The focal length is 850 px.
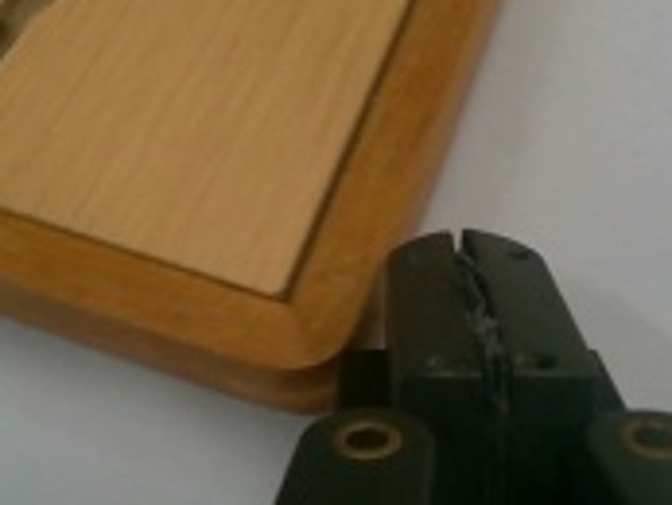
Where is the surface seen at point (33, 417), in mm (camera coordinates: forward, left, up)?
(119, 42, -23)

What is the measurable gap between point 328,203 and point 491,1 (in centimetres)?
4.8

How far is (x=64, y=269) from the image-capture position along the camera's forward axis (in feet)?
0.347

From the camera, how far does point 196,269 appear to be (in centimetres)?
10.4

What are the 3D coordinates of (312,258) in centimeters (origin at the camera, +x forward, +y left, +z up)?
(10.1, 0.3, -0.1)

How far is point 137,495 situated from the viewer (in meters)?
0.113

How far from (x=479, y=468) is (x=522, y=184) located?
0.063 m

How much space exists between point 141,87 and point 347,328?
50 millimetres

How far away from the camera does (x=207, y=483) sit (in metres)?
0.113

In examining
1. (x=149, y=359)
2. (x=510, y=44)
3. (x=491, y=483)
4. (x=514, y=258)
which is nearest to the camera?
(x=491, y=483)

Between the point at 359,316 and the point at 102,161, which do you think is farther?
the point at 102,161

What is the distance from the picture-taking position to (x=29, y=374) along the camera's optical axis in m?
0.122

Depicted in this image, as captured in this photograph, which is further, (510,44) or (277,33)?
(510,44)

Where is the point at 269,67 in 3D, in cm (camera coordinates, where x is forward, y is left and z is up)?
(11.6, 0.9, 2.5)

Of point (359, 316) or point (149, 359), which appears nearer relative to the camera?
point (359, 316)

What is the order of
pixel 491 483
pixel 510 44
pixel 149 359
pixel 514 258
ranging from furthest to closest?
pixel 510 44
pixel 149 359
pixel 514 258
pixel 491 483

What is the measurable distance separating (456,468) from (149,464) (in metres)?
0.054

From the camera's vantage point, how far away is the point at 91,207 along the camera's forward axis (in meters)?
0.109

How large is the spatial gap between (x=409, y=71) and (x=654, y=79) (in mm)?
46

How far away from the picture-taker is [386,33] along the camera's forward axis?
11.8cm

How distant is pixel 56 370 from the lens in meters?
0.122

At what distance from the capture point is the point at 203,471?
0.113 metres
